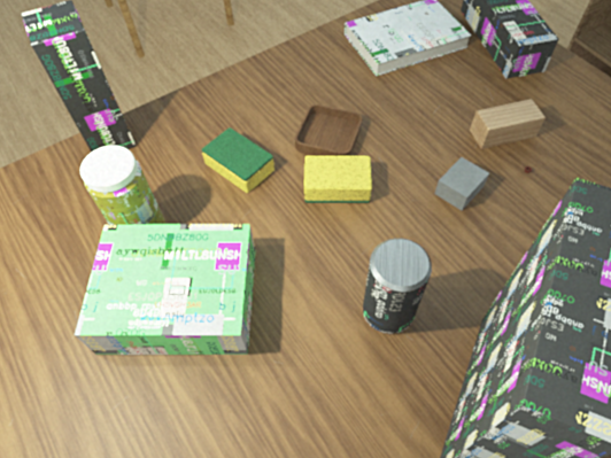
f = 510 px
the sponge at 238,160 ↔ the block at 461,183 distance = 32.0 cm
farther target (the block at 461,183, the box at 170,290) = the block
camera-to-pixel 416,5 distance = 95.7 cm
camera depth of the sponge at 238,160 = 74.1 cm
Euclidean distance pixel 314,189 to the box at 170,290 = 24.3 cm
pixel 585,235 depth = 36.7 cm
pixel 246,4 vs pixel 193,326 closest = pixel 193,326
